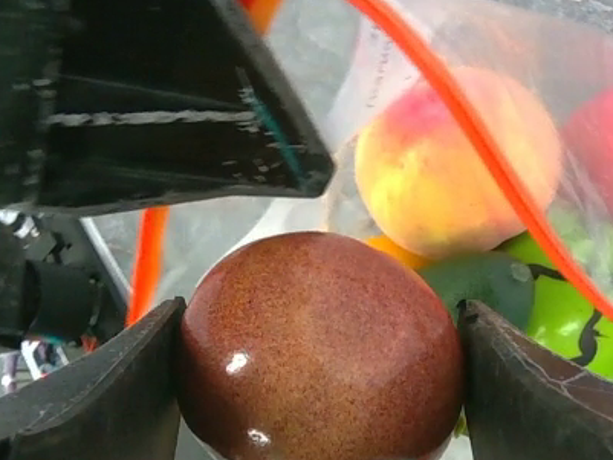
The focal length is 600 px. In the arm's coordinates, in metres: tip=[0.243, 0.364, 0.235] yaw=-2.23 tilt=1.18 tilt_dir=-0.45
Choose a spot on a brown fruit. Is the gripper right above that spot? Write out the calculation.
Brown fruit: at (320, 369)
Spot straight below the gripper: (324, 307)
Gap right in the picture ≈ 0.016 m
Gap up in the picture ≈ -0.016 m
Picture right, in the arm's axes = (cos(yaw), sin(yaw)) = (cos(-2.23), sin(-2.23)) = (-0.612, -0.790)
Picture up, in the arm's axes = (-sin(yaw), cos(yaw)) = (0.790, -0.612)
Move = gap right · picture right + gap up · picture up = 0.016 · (-0.612, -0.790) + (-0.016) · (0.790, -0.612) = (-0.022, -0.003) m
Goal = tip + move = (0.243, 0.364) + (-0.022, -0.003) = (0.221, 0.361) m
Length of the move = √((-0.022)² + (-0.003)²) = 0.022 m
Lined up (within 0.02 m)? 0.022 ≥ 0.02, so no
